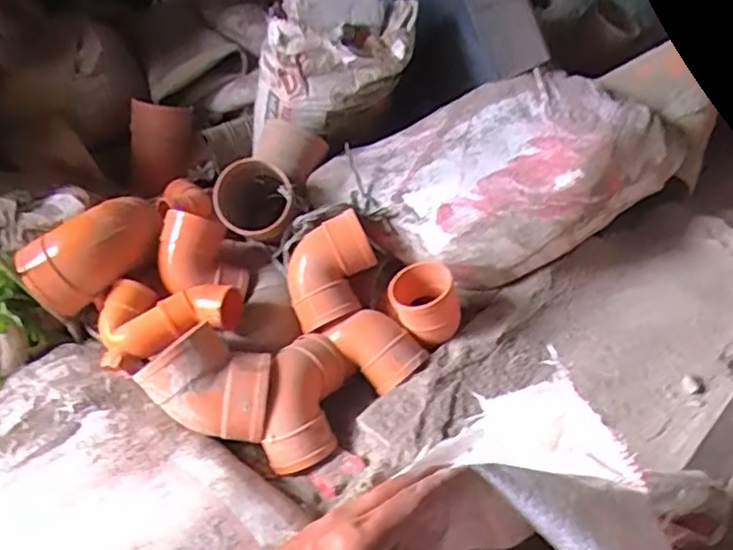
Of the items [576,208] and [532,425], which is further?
[576,208]

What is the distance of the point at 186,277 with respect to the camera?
1.000 meters

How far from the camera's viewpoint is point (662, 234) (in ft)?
3.685

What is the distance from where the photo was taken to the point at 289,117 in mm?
1126

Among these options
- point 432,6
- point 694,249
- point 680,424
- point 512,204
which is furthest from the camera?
point 432,6

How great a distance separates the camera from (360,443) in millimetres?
824

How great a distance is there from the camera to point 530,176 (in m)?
0.986

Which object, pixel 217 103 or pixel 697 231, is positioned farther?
pixel 217 103

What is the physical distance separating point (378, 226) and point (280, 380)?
0.919 feet

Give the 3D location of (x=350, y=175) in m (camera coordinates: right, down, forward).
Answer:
(-0.026, -0.161, 1.037)

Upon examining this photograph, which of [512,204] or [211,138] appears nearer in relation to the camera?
[512,204]

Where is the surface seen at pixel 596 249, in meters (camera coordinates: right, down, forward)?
(0.383, -0.042, 1.068)

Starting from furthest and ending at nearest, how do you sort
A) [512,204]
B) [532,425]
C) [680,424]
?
1. [512,204]
2. [680,424]
3. [532,425]

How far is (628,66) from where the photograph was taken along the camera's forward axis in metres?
1.247

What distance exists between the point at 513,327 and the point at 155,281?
1.765 feet

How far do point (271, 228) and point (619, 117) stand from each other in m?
0.597

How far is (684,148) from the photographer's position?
3.670 feet

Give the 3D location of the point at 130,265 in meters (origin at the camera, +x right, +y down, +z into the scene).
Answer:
(-0.346, -0.014, 0.940)

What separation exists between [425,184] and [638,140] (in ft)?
1.186

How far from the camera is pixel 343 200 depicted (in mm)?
996

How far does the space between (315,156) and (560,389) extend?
26.89 inches

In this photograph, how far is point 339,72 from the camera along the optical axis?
1.114 m

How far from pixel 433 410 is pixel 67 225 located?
60.2 centimetres
